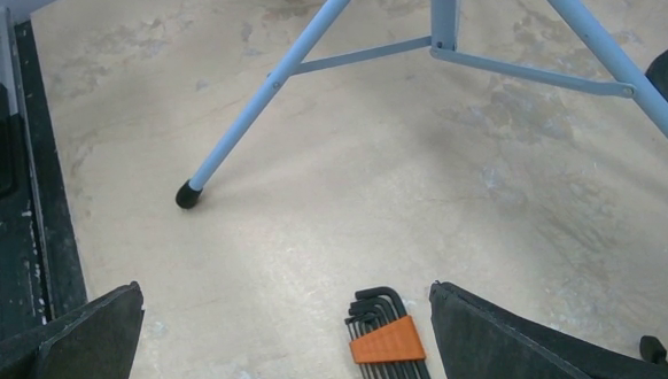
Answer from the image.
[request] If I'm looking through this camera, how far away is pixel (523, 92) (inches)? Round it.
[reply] 19
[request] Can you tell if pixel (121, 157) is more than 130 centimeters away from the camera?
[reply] no
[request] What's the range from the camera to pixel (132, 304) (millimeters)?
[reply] 132
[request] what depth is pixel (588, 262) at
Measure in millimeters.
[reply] 381
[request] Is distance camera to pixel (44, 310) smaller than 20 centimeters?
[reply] no
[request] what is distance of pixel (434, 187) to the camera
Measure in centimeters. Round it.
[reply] 44
